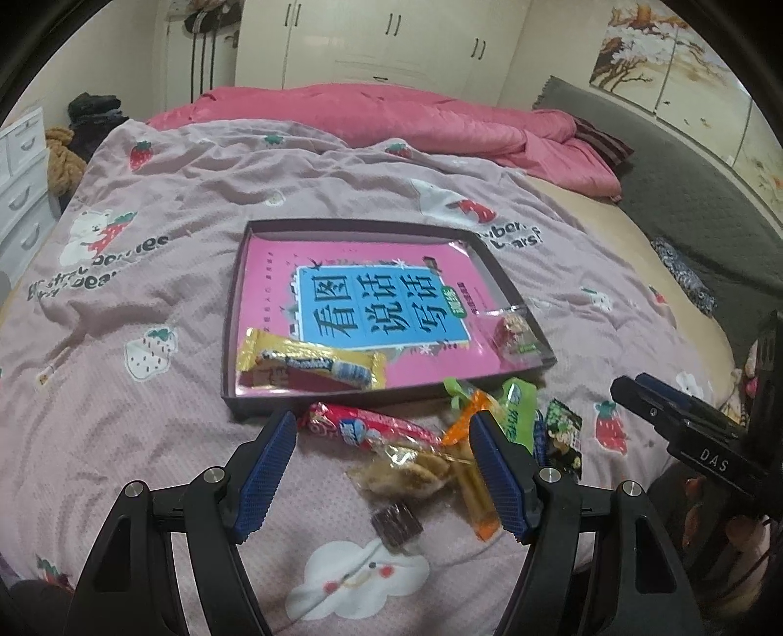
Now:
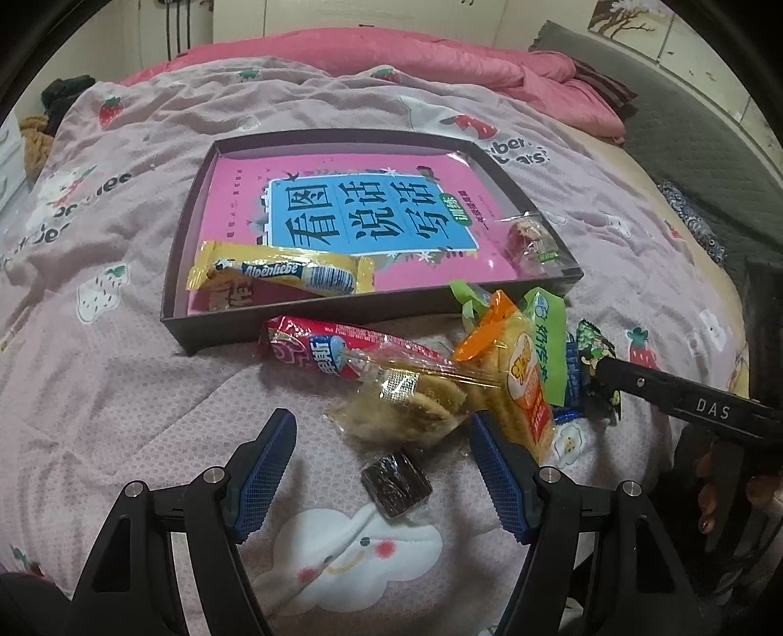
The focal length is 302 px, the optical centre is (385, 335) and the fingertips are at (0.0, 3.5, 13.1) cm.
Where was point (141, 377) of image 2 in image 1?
[198, 437]
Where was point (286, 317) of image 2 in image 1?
[321, 403]
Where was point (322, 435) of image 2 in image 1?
[343, 488]
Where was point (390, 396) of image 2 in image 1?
[397, 466]
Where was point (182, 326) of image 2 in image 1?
[236, 402]
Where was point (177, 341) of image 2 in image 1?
[229, 409]
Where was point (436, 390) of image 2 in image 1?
[428, 462]
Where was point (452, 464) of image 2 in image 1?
[438, 512]
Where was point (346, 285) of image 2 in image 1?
[365, 378]
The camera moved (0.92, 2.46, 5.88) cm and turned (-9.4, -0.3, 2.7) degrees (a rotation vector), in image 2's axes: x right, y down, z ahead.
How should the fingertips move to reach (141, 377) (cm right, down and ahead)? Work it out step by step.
In image 1: (198, 437)
Lens distortion: too large to triangulate
Depth ≈ 13.0 cm
Right of the camera ≈ -14.0 cm
Down from the camera ≈ 2.5 cm
Offset = (right, down, depth) - fingertips = (-14.0, 2.5, 13.0) - (0.0, 3.5, 13.1) = (-14.0, -1.0, -0.1) cm
Would the fingertips close on that exact spot? no
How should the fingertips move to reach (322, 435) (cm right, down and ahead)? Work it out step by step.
In image 1: (343, 488)
Lens distortion: significant, but it mostly cancels in the depth
Corrected for the turn = (343, 488) rotated by (9.4, 0.3, -2.7) degrees = (353, 432)
Parallax in x = 353 - 322 = 31 px
Pixels from centre = 353 - 385 = -32 px
Depth = (focal length · move right - pixels from centre · move ahead) / parallax = (302 · 0.92 - (-32) · 5.88) / 31 = (277.84 - (-188.16)) / 31 = 466 / 31 = 15.0 cm
Right of the camera ≈ -3.3 cm
Down from the camera ≈ 5.3 cm
Offset = (right, down, depth) - fingertips = (-3.3, 5.3, 15.0) - (0.0, 3.5, 13.1) = (-3.3, 1.8, 1.9) cm
Would the fingertips close on that exact spot? no
